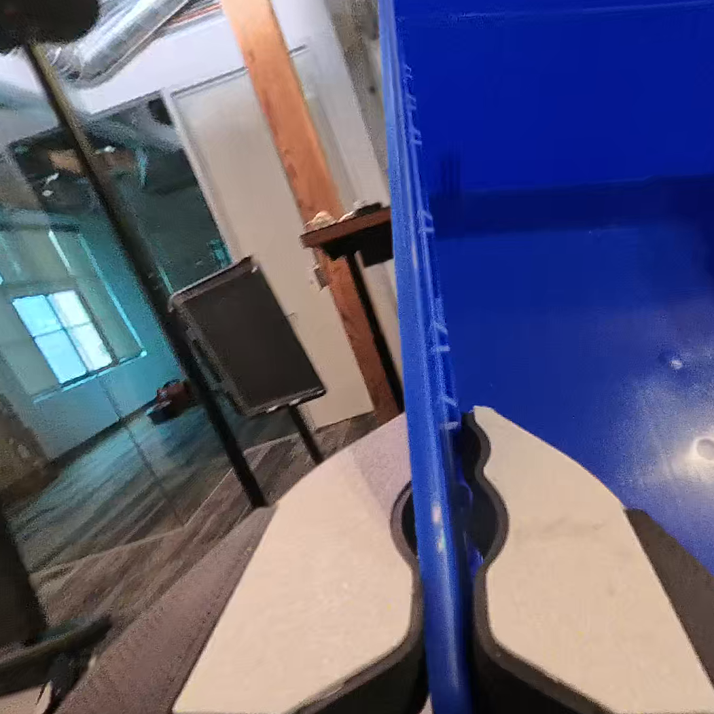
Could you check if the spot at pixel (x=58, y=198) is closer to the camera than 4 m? Nope
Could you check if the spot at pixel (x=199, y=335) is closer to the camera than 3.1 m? Yep
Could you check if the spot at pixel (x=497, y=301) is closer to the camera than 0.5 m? Yep
